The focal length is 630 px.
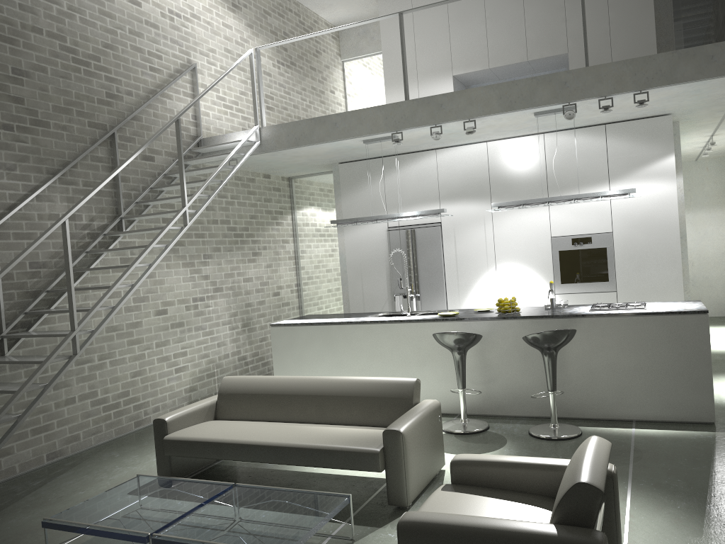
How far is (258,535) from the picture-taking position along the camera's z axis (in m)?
3.26

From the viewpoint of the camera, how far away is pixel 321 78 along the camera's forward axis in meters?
11.1

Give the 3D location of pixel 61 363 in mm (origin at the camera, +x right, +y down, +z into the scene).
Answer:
(-2828, 861, 5894)

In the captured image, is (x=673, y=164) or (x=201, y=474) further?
(x=673, y=164)

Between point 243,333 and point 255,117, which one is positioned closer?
point 255,117

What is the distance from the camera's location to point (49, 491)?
496cm

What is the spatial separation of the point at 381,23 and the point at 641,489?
28.8 feet

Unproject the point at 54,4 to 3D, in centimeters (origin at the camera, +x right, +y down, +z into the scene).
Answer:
(-298, -258, 607)

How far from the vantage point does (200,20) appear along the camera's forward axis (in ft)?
26.6

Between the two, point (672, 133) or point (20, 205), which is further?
point (672, 133)

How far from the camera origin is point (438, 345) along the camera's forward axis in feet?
20.8

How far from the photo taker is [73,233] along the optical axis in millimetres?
6117

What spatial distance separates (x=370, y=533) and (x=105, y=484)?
8.05 ft

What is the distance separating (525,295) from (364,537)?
187 inches

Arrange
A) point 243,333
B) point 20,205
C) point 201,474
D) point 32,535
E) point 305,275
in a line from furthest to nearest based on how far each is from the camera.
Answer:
point 305,275, point 243,333, point 20,205, point 201,474, point 32,535

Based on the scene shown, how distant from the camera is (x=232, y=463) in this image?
531 cm

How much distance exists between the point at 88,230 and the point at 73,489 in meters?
2.54

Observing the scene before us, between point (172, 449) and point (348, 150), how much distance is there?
443 cm

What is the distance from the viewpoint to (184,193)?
624cm

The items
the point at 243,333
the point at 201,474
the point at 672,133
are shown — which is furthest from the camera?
the point at 243,333

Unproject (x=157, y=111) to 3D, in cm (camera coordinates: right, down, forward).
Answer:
(-238, -186, 728)

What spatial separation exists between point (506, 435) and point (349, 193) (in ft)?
14.3

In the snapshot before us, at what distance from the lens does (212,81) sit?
8.25 m
